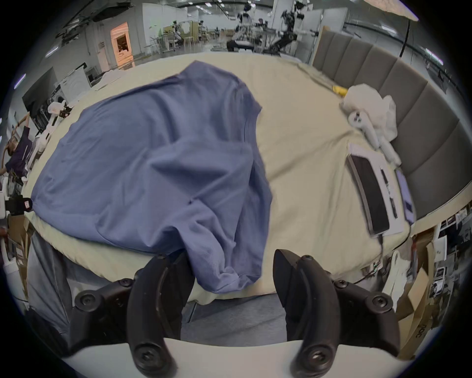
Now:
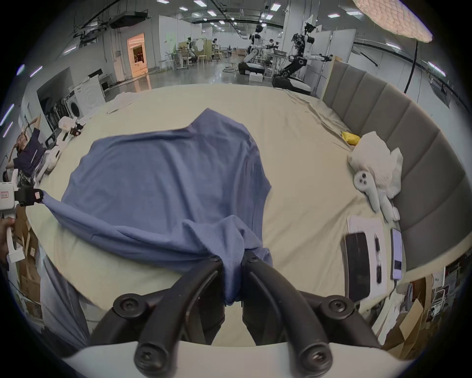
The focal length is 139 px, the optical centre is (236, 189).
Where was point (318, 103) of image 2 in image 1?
[308, 67]
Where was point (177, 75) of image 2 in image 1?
[163, 58]
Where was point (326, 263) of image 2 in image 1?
[335, 179]
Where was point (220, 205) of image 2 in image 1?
[208, 121]
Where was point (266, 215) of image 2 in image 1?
[259, 128]
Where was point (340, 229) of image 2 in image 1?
[342, 150]
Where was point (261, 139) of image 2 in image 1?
[250, 81]
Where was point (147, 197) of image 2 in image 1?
[133, 128]
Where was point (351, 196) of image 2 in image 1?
[348, 128]
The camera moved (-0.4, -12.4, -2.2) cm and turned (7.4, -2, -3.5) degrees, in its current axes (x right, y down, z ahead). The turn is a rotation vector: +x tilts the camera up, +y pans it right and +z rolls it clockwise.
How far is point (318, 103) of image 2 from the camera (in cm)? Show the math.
Match in image 1: (308, 67)
Lens distortion: too large to triangulate
Depth ≈ 67.7 cm
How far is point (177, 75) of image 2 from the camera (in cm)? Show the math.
Match in image 1: (163, 58)
Lens distortion: too large to triangulate
Depth ≈ 302.1 cm
